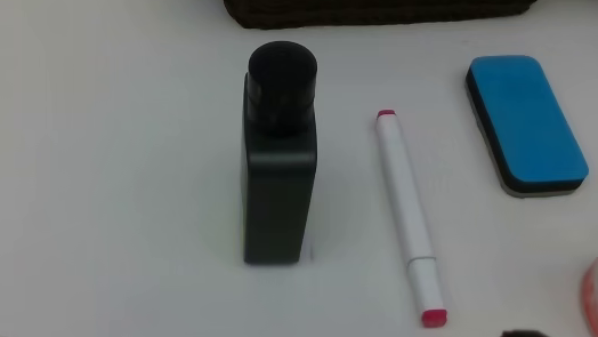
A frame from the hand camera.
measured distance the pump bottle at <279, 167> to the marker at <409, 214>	12.6cm
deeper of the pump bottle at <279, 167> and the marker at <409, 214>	the marker
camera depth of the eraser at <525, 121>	46.2cm
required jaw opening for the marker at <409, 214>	1.7cm
